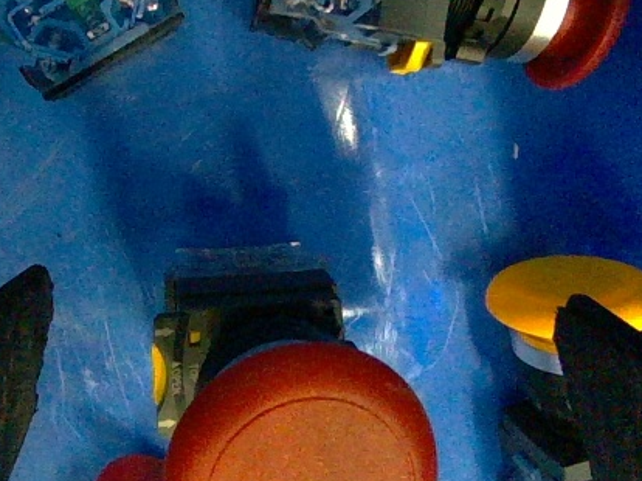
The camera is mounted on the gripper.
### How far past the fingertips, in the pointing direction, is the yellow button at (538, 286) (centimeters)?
3.5 cm

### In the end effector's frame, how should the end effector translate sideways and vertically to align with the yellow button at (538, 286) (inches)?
Right 2.4 in, down 1.2 in

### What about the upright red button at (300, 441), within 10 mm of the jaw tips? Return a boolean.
False

